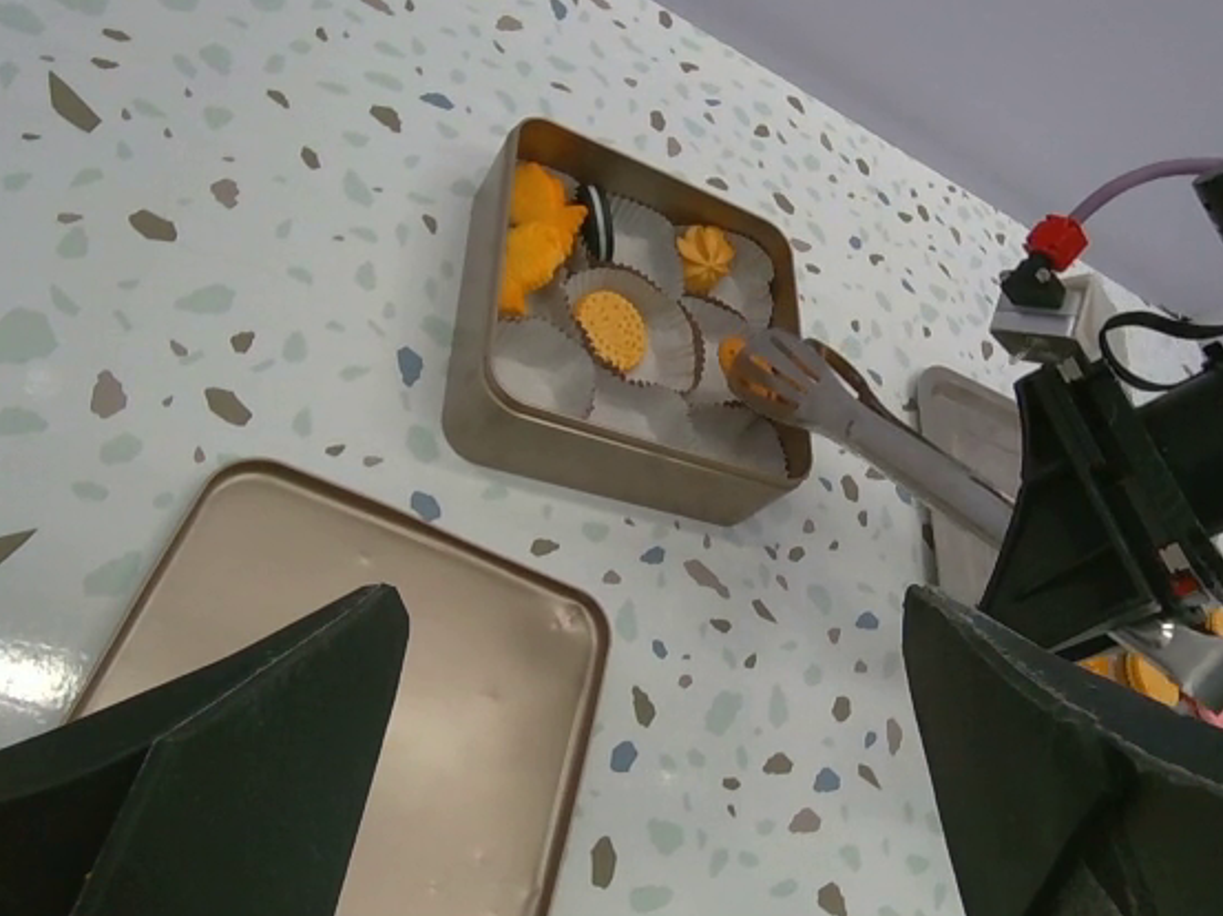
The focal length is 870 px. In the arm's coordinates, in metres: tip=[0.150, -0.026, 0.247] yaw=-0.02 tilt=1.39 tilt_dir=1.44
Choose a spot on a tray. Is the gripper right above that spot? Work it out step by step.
Tray: pixel (445, 897)
Going straight down, the gripper lands at: (342, 788)
Gap right in the picture ~ 0.046 m
Gap up in the picture ~ -0.036 m
Picture right, in the arm's axes = (cos(yaw), sin(yaw)) = (cos(-0.02), sin(-0.02)) = (1.000, -0.020)
Picture up, in the arm's axes = (-sin(yaw), cos(yaw)) = (0.020, 1.000)
Move = gap right * picture right + gap up * picture up = 0.046 * (1.000, -0.020) + (-0.036) * (0.020, 1.000) = (0.045, -0.037) m
Goal = tip + move = (0.150, -0.026) + (0.045, -0.037) = (0.195, -0.063) m
Distance to move = sqrt(0.045**2 + (-0.037)**2) = 0.058 m
Lined up (within 0.02 m)? 0.058 >= 0.02, so no
